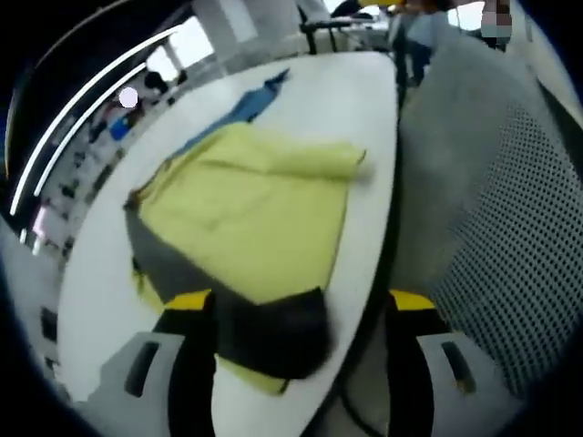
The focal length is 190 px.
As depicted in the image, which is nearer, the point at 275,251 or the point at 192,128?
the point at 275,251

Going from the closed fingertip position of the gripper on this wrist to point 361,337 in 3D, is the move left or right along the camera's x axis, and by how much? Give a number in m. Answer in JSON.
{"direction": "right", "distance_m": 0.050}

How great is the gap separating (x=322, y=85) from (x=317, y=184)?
29.6 cm

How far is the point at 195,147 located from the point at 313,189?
26.1 centimetres

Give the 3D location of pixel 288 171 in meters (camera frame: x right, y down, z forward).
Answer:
(-0.012, -0.047, 0.220)

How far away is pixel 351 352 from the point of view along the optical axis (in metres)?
0.114

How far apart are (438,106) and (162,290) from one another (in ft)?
1.086

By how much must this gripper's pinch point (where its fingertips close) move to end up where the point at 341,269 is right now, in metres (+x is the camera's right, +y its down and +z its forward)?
(0.036, -0.004, 0.024)

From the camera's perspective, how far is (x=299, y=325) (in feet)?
0.391

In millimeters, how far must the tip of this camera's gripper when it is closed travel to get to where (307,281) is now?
27

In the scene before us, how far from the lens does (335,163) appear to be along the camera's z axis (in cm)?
19.7

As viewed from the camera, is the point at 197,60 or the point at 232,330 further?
the point at 197,60

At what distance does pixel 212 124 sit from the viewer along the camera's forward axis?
0.392 metres

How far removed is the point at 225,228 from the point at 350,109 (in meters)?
0.254

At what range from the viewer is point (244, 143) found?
28.2cm

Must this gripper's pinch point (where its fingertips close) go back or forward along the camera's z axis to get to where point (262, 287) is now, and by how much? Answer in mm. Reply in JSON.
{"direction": "forward", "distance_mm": 30}

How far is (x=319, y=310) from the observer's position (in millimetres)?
124

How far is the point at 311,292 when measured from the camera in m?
0.138

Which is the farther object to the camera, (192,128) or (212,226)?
(192,128)

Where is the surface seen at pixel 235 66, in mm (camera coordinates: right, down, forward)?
(-1098, -2514, 2519)

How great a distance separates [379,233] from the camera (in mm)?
156

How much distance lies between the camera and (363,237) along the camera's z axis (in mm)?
158

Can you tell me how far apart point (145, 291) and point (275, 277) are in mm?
189

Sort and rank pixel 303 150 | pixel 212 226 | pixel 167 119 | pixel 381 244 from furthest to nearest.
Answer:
1. pixel 167 119
2. pixel 303 150
3. pixel 212 226
4. pixel 381 244

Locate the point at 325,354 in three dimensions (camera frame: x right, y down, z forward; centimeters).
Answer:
(2.0, 10.5, 11.4)

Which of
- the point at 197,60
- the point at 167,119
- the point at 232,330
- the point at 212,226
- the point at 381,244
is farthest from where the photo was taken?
the point at 197,60

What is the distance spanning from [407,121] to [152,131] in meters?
0.985
